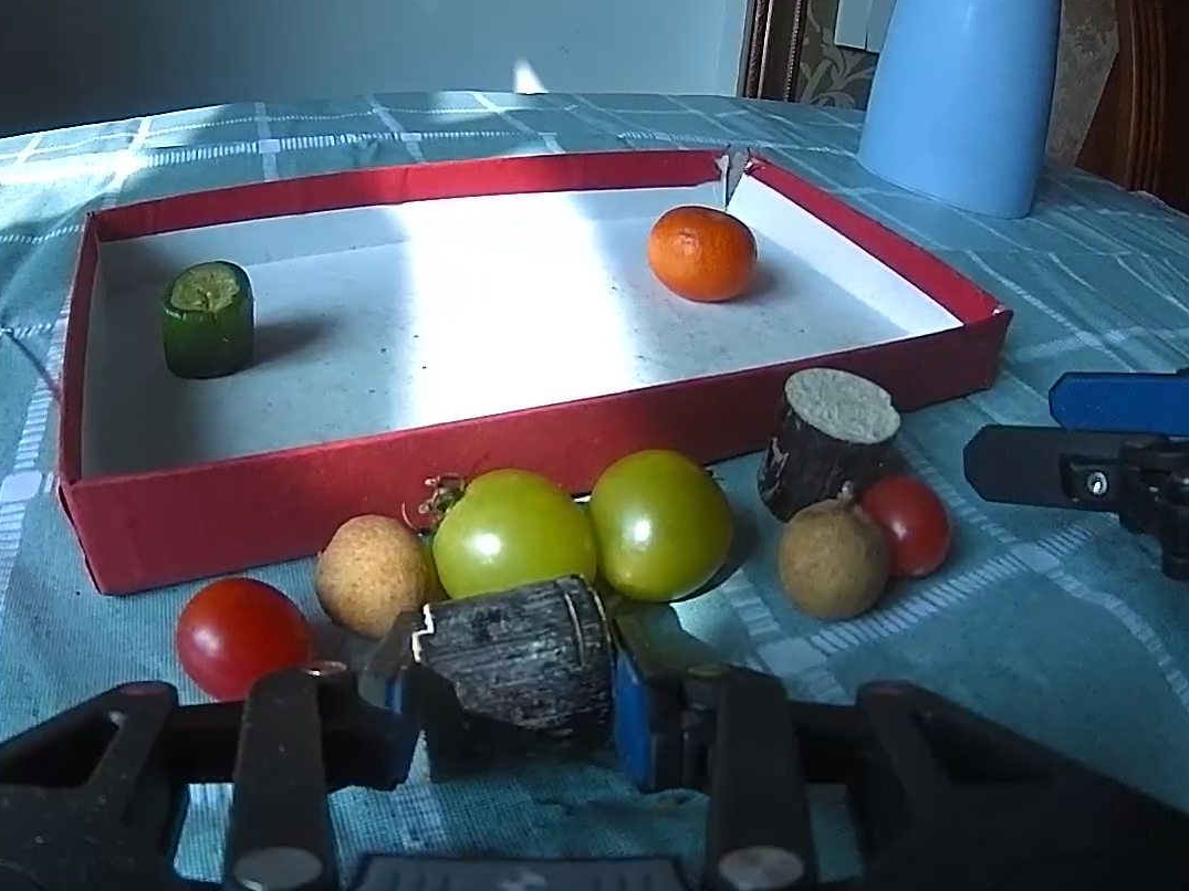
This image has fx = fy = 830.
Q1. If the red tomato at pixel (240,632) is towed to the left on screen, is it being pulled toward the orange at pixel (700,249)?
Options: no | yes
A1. no

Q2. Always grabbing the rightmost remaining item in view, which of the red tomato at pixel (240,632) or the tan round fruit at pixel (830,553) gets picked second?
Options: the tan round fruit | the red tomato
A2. the red tomato

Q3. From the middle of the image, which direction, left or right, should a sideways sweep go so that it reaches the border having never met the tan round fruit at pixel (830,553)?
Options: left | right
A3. left

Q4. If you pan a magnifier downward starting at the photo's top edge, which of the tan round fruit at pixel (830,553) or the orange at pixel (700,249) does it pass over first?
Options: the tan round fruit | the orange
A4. the orange

